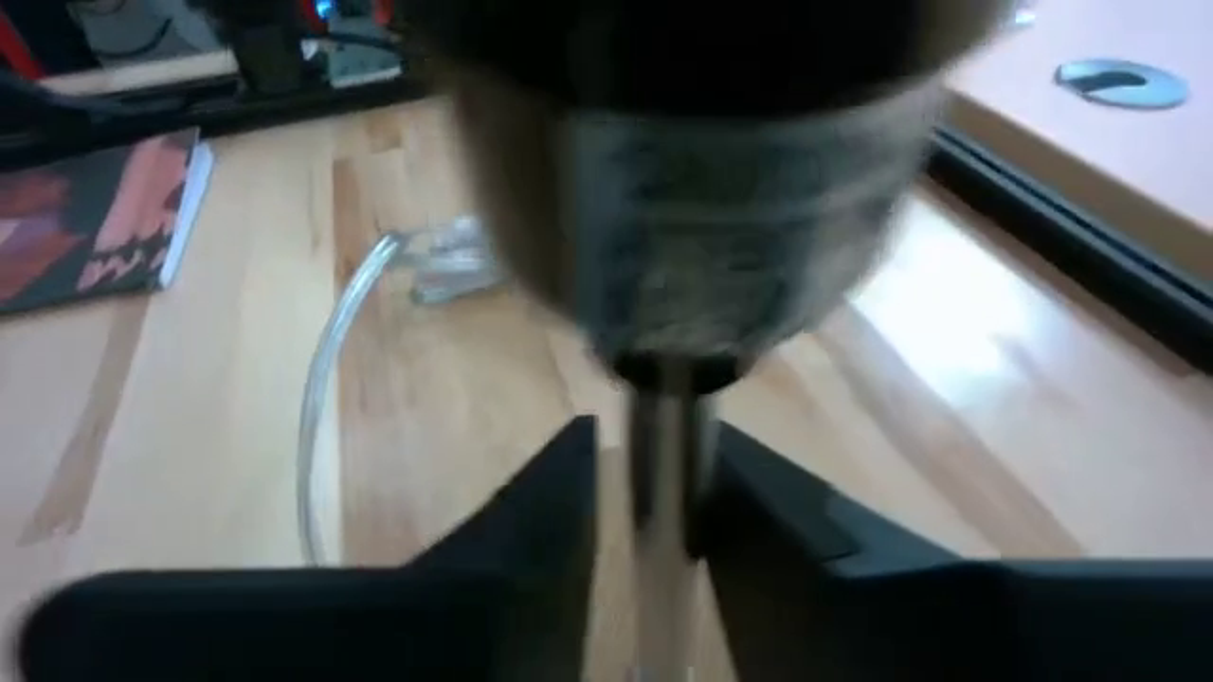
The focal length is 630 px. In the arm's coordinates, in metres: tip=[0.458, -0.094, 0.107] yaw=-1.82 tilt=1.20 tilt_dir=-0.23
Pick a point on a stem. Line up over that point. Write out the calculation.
Stem: at (660, 455)
Spot straight below the gripper: (662, 668)
Offset right in the image ≈ -0.002 m
Offset up in the image ≈ -0.016 m (measured in the arm's xy plane; from this camera angle, the point appears above the landing spot)
Image right, in the arm's axes = (cos(yaw), sin(yaw)) = (cos(-1.82), sin(-1.82)) = (-0.247, -0.969)
Image up, in the arm's axes = (-sin(yaw), cos(yaw)) = (0.969, -0.247)
Move = offset right · image right + offset up · image up = -0.002 · (-0.247, -0.969) + (-0.016) · (0.969, -0.247) = (-0.015, 0.006) m
Goal = tip + move = (0.458, -0.094) + (-0.015, 0.006) = (0.443, -0.088) m
Length of the move = √((-0.015)² + 0.006²) = 0.016 m
Already lined up (within 0.02 m)? 0.016 < 0.02, so yes
